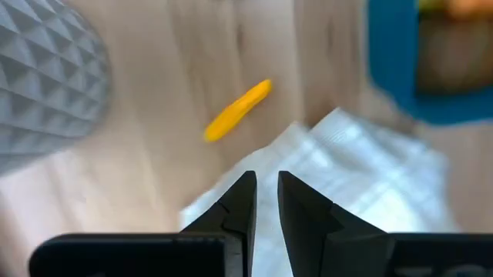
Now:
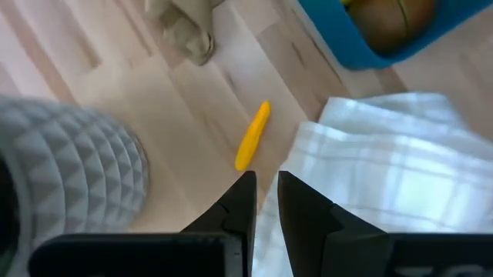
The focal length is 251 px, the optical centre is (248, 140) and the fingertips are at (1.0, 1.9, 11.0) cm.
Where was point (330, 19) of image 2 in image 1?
[390, 26]
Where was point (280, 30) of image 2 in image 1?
[326, 2]
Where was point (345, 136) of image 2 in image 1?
[330, 164]
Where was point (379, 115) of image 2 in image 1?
[372, 156]
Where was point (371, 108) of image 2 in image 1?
[369, 147]
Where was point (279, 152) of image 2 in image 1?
[259, 135]
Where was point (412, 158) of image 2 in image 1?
[381, 203]
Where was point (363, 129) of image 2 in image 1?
[351, 162]
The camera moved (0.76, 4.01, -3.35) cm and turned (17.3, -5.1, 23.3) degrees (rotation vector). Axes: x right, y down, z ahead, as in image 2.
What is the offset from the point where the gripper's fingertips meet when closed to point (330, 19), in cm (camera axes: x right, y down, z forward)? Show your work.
Same point in image 1: (390, 26)
Lens distortion: small
With the camera's turn undone = (390, 26) rotated by (-17.3, 5.1, -23.3) degrees = (363, 58)
Parallax in y = 58 - 19 = 39 px
Pixels from centre = 58 - 140 = -82 px
Depth = (focal length * move down - pixels from centre * move ahead) / parallax = (251 * 4.01 - (-82) * (-3.35)) / 39 = (1006.51 - 274.7) / 39 = 731.81 / 39 = 18.8 cm
Right of the camera = (x - centre x) * depth / focal length = (330 - 248) * 18.8 / 251 = 6.1 cm
Down from the camera = (y - centre y) * depth / focal length = (19 - 140) * 18.8 / 251 = -9.1 cm
Offset = (right, down, depth) - fingertips = (6.1, -9.1, 18.8) - (1.0, 1.9, 11.0) = (5.1, -11.0, 7.8) cm
Between the fingers? no
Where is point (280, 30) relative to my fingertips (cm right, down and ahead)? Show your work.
Same point in image 1: (326, 2)
Lens distortion: small
With the camera's turn undone = (326, 2) rotated by (-17.3, 5.1, -23.3) degrees = (298, 64)
Parallax in y = 64 - 30 = 34 px
Pixels from centre = 64 - 140 = -76 px
Depth = (focal length * move down - pixels from centre * move ahead) / parallax = (251 * 4.01 - (-76) * (-3.35)) / 34 = (1006.51 - 254.6) / 34 = 751.91 / 34 = 22.1 cm
Right of the camera ≈ 2.9 cm
Down from the camera ≈ -9.9 cm
Offset = (right, down, depth) - fingertips = (2.9, -9.9, 22.1) - (1.0, 1.9, 11.0) = (1.9, -11.8, 11.1) cm
Between the fingers? no
